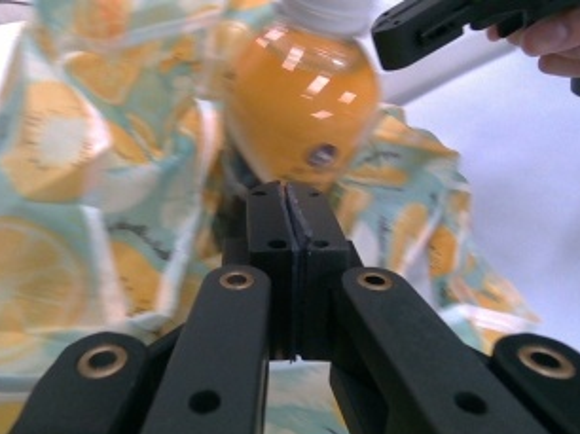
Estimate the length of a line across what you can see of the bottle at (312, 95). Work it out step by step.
Physical size ~ 5.6 cm
Opposite edges: (226, 95), (380, 95)
Size in pixels = 380 - 226 = 154 px
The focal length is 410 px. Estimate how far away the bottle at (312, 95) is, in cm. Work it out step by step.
Depth = focal length * physical size / size in pixels = 410 * 5.6 / 154 = 14.9 cm
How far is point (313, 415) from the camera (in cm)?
13.5
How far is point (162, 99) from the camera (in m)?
0.24
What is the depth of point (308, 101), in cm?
13.9
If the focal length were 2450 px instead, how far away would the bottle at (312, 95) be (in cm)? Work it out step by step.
Depth = focal length * physical size / size in pixels = 2450 * 5.6 / 154 = 89.1 cm
